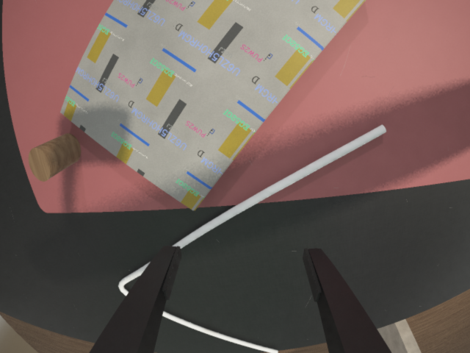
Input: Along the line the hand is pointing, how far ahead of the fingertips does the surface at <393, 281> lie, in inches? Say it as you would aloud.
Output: two inches
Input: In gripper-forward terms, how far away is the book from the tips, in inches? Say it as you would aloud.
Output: two inches
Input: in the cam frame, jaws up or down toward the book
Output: up
